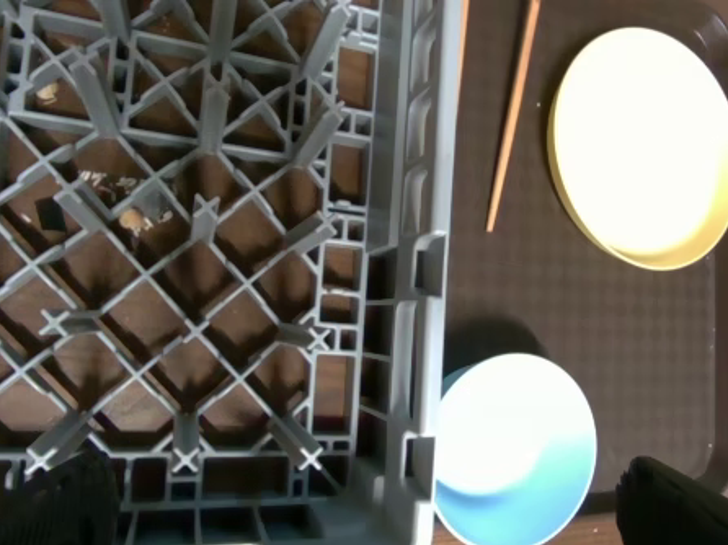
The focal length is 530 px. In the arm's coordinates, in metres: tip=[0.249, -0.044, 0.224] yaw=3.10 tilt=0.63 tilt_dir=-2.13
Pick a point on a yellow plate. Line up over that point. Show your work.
Yellow plate: at (643, 136)
Where the gripper would land: (236, 380)
Offset right in the picture ≈ 0.308 m
Offset up in the picture ≈ 0.186 m
Picture right, in the arm's axes = (cos(yaw), sin(yaw)) = (cos(3.10), sin(3.10)) = (-0.999, 0.042)
Picture up, in the arm's axes = (-sin(yaw), cos(yaw)) = (-0.042, -0.999)
Move = offset right × picture right + offset up × picture up = 0.308 × (-0.999, 0.042) + 0.186 × (-0.042, -0.999) = (-0.316, -0.173) m
Goal = tip + move = (0.249, -0.044) + (-0.316, -0.173) = (-0.067, -0.217) m
Distance to move = √((-0.316)² + (-0.173)²) = 0.360 m
Already lined up (within 0.02 m)? 0.360 ≥ 0.02, so no
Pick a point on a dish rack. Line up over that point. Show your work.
Dish rack: at (146, 206)
Where the gripper would land: (236, 380)
Offset right in the picture ≈ -0.052 m
Offset up in the picture ≈ 0.096 m
Picture right, in the arm's axes = (cos(yaw), sin(yaw)) = (cos(3.10), sin(3.10)) = (-0.999, 0.042)
Picture up, in the arm's axes = (-sin(yaw), cos(yaw)) = (-0.042, -0.999)
Move = offset right × picture right + offset up × picture up = -0.052 × (-0.999, 0.042) + 0.096 × (-0.042, -0.999) = (0.048, -0.098) m
Goal = tip + move = (0.249, -0.044) + (0.048, -0.098) = (0.297, -0.142) m
Distance to move = √(0.048² + (-0.098)²) = 0.109 m
Already lined up (within 0.02 m)? 0.109 ≥ 0.02, so no
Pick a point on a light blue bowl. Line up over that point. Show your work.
Light blue bowl: at (505, 521)
Where the gripper would land: (236, 380)
Offset right in the picture ≈ 0.167 m
Offset up in the picture ≈ -0.090 m
Picture right, in the arm's axes = (cos(yaw), sin(yaw)) = (cos(3.10), sin(3.10)) = (-0.999, 0.042)
Picture up, in the arm's axes = (-sin(yaw), cos(yaw)) = (-0.042, -0.999)
Move = offset right × picture right + offset up × picture up = 0.167 × (-0.999, 0.042) + (-0.090) × (-0.042, -0.999) = (-0.163, 0.097) m
Goal = tip + move = (0.249, -0.044) + (-0.163, 0.097) = (0.086, 0.053) m
Distance to move = √((-0.163)² + 0.097²) = 0.190 m
Already lined up (within 0.02 m)? 0.190 ≥ 0.02, so no
